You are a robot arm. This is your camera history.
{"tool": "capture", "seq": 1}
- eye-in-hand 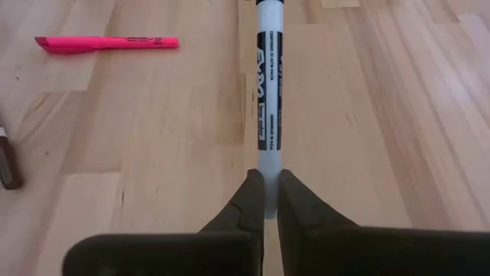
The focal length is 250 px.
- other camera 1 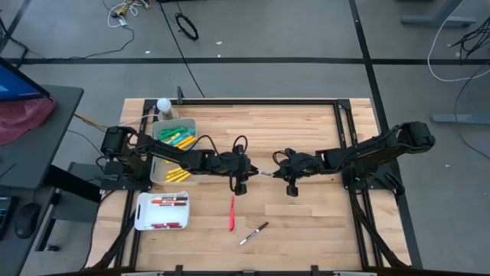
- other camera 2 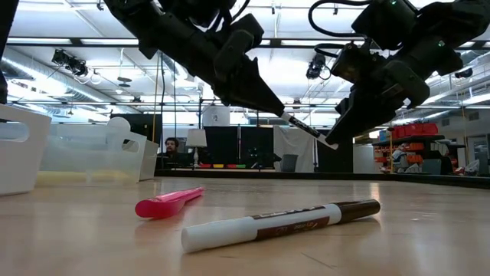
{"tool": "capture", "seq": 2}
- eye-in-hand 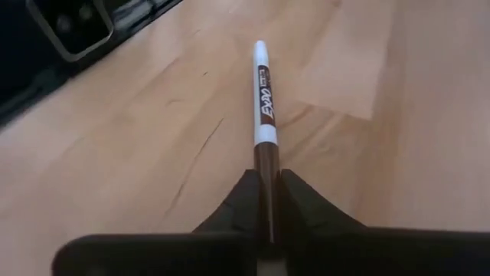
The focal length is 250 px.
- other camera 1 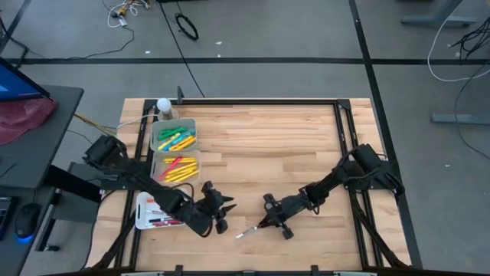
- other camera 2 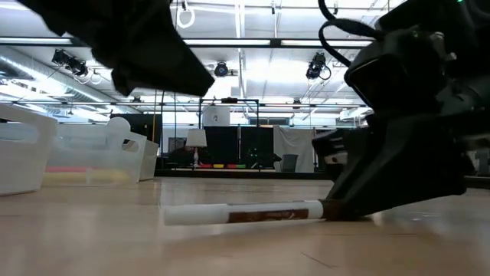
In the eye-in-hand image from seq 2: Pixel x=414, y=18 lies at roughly 0.14 meters from the camera.
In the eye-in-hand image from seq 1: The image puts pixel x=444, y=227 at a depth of 0.16 meters.
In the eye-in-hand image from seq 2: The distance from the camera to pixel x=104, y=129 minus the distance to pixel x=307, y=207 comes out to 0.03 meters.
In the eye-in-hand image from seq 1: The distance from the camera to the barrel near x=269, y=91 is 0.10 meters.
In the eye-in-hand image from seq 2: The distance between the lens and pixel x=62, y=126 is 0.11 meters.
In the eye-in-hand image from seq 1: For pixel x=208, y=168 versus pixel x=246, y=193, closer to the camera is pixel x=246, y=193.
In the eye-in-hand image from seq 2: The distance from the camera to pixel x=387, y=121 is 0.10 meters.
